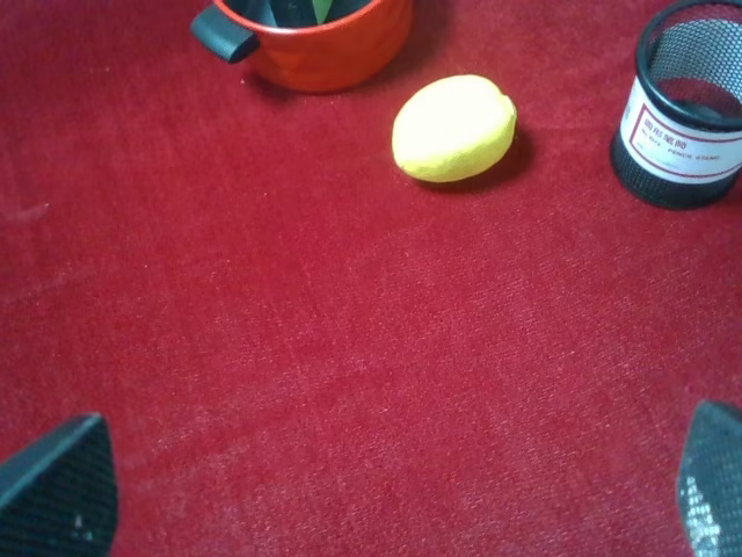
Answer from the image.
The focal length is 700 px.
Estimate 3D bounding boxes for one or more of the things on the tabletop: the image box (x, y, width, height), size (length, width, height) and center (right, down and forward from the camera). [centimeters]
1. yellow lemon: [392, 74, 125, 108]; [7.6, 5.6, 5.3]; [5.3, -9.0, 46.0] cm

